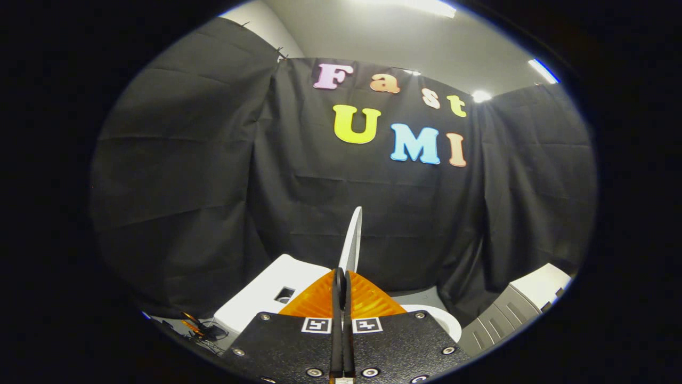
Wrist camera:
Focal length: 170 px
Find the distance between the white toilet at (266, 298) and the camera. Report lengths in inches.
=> 11 inches.
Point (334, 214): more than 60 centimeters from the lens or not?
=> Yes.
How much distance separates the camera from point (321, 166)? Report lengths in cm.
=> 101 centimeters.
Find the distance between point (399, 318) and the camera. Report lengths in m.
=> 0.06 meters.
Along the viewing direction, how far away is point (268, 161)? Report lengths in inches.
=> 36 inches.
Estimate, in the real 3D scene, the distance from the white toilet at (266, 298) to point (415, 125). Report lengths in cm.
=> 134 centimeters.
